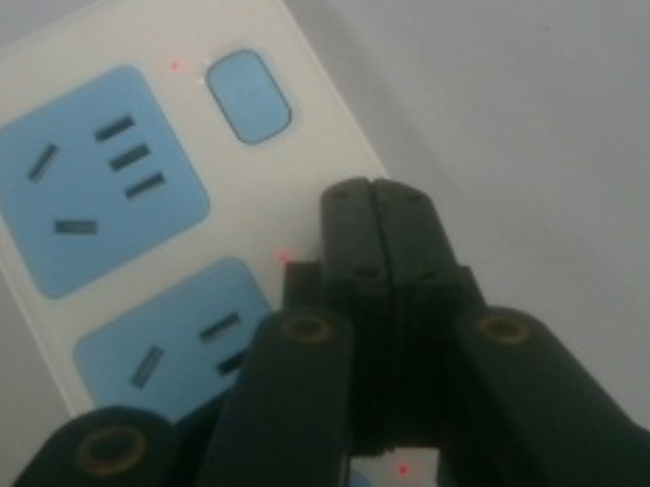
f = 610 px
distance between the blue switch button at (x=250, y=96) and the power strip at (x=88, y=177) = 0.034 metres
the blue switch button aperture needed = 0.012 metres
real length of the blue switch button = 0.018 metres
range to the power strip = 0.113 metres
lens-to-blue switch button distance = 0.117 metres
